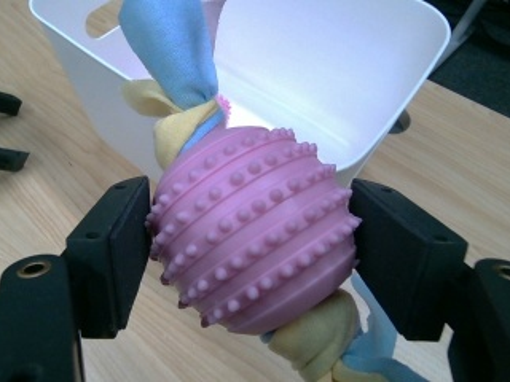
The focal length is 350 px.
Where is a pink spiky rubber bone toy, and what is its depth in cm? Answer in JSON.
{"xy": [251, 220], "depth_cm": 7.8}
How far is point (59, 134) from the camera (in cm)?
37.1
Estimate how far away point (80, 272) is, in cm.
7.1
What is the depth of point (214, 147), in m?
0.088
